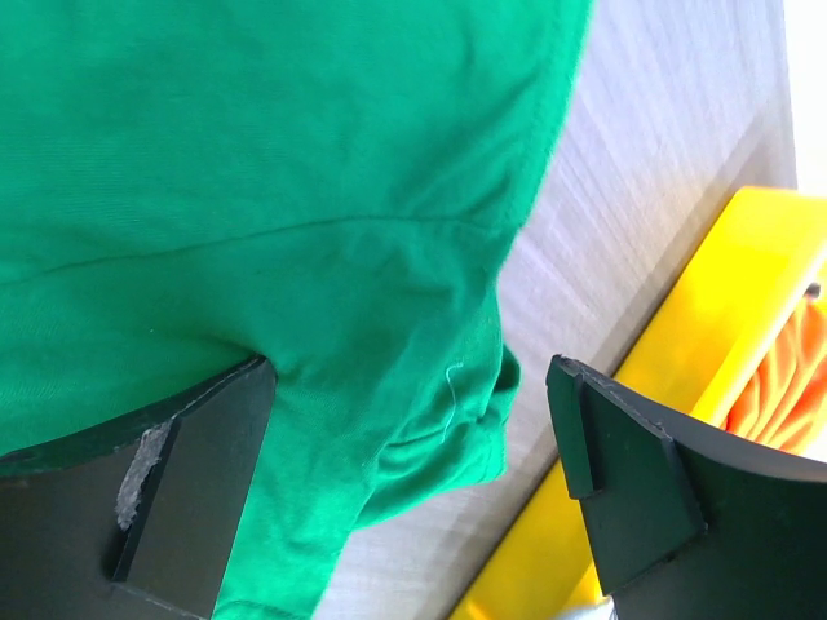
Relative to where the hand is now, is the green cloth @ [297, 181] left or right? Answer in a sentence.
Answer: For the green cloth, it's left.
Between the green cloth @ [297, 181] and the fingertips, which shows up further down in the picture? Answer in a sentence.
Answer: In the picture, the fingertips appear further down.
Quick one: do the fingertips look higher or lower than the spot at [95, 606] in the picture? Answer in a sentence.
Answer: The fingertips are higher in the picture.
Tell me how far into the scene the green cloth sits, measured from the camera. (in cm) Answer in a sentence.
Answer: It's about 13.5 cm away.
